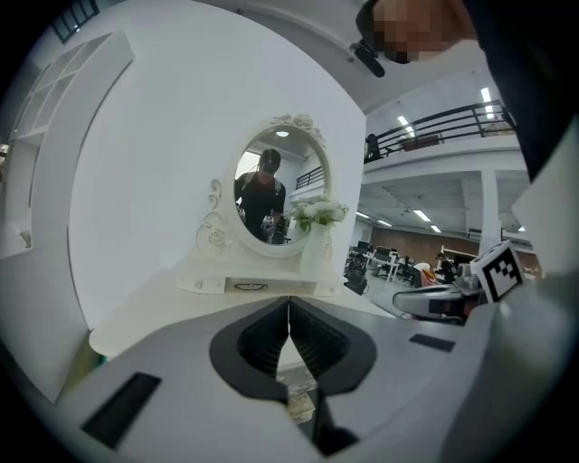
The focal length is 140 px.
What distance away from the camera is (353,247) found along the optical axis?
4905 millimetres

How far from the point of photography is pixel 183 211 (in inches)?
16.69

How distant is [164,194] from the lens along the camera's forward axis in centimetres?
38.9

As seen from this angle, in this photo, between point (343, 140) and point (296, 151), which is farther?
point (343, 140)

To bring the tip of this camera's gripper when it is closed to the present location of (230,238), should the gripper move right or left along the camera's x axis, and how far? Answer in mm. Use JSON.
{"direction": "left", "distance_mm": 230}

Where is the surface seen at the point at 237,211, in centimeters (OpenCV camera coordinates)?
(-19.4, -7.7, 50.4)

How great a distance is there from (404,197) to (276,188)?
3835 mm

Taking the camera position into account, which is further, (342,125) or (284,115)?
(342,125)

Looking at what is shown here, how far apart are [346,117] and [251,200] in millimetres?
786

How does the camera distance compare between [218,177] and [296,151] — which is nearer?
[218,177]

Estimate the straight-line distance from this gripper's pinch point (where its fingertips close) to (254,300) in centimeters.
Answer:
41.6

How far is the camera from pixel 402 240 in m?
4.720

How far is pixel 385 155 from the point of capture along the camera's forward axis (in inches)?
92.29

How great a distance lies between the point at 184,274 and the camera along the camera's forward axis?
0.370 metres

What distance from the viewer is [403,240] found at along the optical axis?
4.660 m

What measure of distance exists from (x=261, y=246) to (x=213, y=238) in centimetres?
19.1

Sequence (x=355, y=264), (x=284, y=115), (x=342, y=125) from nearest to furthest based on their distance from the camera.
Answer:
(x=284, y=115), (x=342, y=125), (x=355, y=264)

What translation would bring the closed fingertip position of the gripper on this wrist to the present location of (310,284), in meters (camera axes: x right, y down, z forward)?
(0.093, 0.184, 0.471)

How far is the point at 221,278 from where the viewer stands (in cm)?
41.6

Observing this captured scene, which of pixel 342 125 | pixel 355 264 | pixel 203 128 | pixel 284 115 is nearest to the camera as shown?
pixel 203 128

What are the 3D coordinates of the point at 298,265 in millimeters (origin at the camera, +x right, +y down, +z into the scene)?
(45, 154, 599)

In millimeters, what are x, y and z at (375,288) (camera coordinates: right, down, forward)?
(2572, 1695, 3426)

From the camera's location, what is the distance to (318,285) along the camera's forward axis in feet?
1.842

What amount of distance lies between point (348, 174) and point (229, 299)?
2.703 ft

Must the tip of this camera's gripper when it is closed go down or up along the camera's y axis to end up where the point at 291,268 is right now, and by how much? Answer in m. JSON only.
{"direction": "down", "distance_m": 0.110}

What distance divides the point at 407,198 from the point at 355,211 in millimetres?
3425

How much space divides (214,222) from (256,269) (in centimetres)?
24.6
